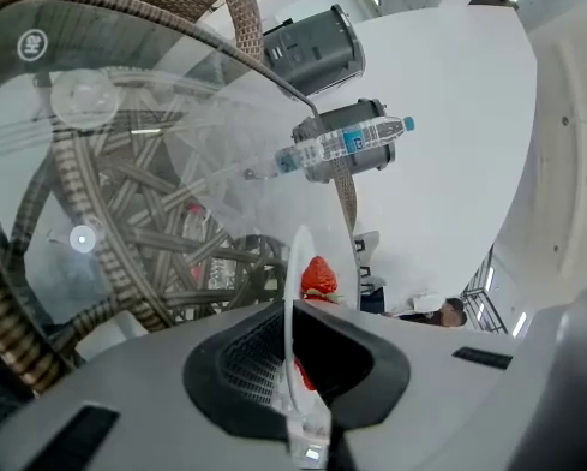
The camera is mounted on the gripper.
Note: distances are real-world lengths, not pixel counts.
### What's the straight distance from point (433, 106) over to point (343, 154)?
1.87 m

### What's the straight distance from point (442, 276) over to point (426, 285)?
0.25 m

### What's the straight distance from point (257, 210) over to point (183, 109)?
0.09 m

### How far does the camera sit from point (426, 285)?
2.29 m

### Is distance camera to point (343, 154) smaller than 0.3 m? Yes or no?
no

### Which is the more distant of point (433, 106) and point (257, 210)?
point (433, 106)

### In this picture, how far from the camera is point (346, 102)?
1.47 m

